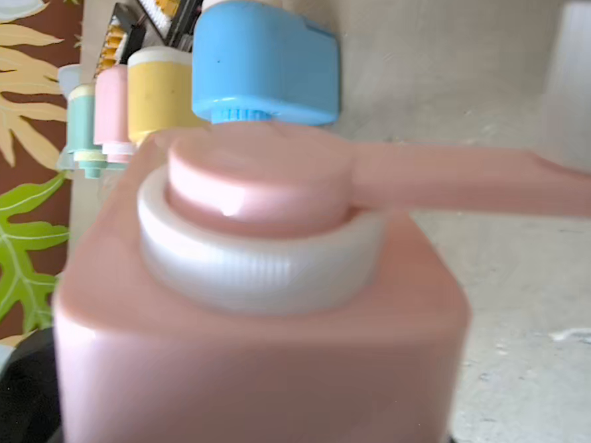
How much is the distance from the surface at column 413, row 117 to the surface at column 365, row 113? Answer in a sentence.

I'd say 3.1 cm.

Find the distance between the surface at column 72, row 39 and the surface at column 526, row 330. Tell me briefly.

About 73.1 cm.

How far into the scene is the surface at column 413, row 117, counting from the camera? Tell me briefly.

24.3 cm.

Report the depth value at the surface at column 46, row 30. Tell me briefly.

Close to 64.2 cm.

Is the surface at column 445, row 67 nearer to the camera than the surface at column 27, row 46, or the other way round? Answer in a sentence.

The surface at column 445, row 67 is closer.

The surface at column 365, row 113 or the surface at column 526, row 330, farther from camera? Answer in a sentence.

The surface at column 365, row 113, it's more distant.

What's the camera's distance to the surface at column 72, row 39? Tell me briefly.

Roughly 67.3 cm.

